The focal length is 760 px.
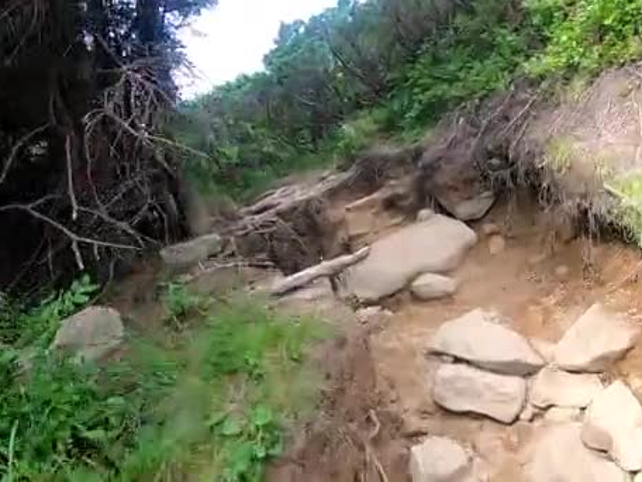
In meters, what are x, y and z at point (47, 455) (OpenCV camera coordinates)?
(-0.99, 0.78, 2.81)

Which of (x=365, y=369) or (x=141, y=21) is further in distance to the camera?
(x=141, y=21)

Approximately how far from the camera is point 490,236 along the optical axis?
4977 millimetres

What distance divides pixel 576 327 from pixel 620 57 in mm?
1684

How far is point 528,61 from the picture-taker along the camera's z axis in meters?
5.04

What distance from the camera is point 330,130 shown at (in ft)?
22.7

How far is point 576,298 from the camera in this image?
4242 mm

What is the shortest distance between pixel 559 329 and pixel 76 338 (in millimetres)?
2534

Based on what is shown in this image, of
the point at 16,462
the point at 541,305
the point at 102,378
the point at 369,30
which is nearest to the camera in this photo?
the point at 16,462

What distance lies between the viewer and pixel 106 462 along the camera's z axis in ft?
9.42

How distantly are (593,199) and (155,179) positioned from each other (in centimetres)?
283

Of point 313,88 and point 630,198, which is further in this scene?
point 313,88

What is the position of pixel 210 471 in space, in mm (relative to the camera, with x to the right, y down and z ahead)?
(-418, 873, 2900)

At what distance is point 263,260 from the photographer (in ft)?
16.7

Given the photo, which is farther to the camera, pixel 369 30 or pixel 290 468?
pixel 369 30

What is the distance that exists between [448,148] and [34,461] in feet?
11.4

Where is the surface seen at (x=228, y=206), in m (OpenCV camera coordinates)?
(-0.73, -0.27, 6.07)

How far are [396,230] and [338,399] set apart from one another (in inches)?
84.3

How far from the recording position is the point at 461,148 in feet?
17.0

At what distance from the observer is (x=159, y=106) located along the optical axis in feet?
14.7

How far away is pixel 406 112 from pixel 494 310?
2104 millimetres

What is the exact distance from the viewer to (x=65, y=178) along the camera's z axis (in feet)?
15.7

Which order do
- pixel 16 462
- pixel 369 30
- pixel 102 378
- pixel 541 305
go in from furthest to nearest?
pixel 369 30 > pixel 541 305 > pixel 102 378 > pixel 16 462
